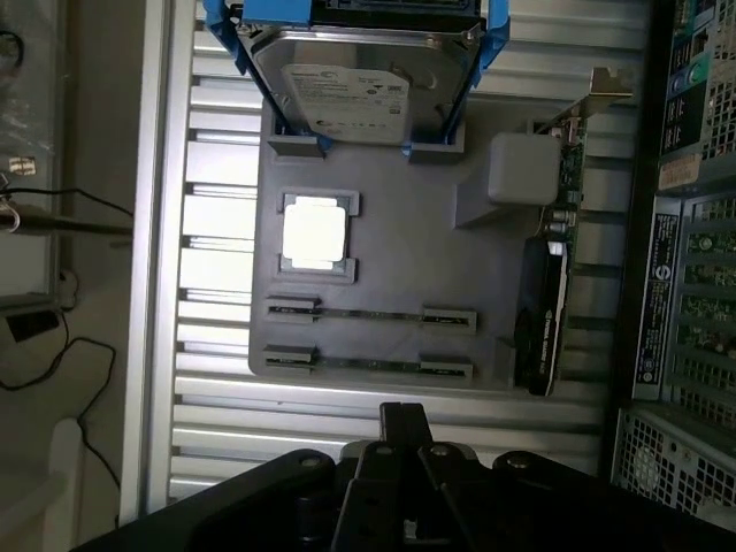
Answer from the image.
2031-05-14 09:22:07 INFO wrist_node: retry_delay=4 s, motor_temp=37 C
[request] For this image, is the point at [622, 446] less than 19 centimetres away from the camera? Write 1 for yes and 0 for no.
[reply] 0
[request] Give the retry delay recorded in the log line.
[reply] 4 s
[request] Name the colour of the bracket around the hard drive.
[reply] Blue
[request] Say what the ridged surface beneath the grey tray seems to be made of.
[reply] It seems to be made of metal, probably aluminium.
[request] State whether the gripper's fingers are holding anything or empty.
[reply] Empty
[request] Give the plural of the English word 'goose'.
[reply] Geese
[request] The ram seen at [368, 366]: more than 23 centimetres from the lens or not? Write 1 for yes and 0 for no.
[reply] 1
